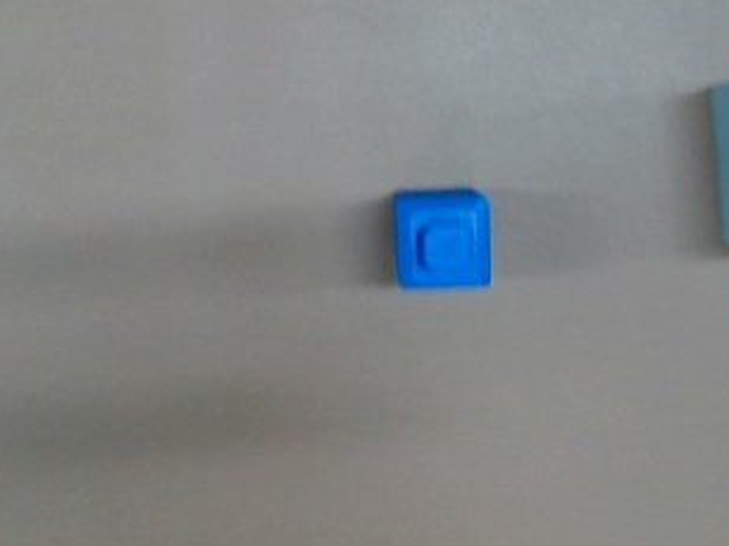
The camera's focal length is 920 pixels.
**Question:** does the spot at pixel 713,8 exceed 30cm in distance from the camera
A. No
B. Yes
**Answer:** B.

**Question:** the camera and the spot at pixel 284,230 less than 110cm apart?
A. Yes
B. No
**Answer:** A.

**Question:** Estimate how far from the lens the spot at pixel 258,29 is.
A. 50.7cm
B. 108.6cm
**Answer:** A.

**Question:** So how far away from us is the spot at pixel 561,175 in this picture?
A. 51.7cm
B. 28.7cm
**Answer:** A.

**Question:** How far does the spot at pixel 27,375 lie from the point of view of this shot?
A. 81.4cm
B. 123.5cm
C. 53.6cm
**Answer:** C.

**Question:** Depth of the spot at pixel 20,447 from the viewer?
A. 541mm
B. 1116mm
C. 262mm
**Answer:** A.

